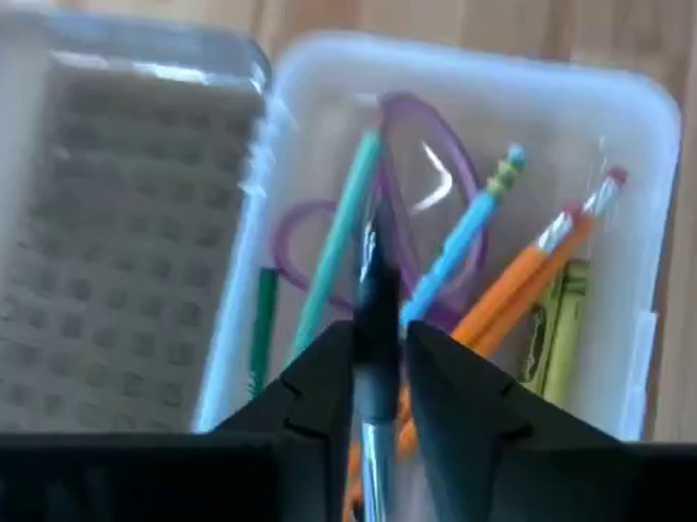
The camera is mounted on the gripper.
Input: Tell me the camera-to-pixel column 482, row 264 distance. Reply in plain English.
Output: Around 17.9 cm.
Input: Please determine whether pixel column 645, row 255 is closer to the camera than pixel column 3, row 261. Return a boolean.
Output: true
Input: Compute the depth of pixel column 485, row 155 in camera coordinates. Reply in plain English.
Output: 18.8 cm.
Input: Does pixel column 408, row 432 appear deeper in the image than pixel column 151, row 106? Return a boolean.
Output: false
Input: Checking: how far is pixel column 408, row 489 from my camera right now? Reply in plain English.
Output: I'd say 17.4 cm.
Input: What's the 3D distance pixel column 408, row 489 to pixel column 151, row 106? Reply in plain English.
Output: My estimate is 19.8 cm.
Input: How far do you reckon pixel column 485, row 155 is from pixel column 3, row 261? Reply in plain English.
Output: My estimate is 22.2 cm.
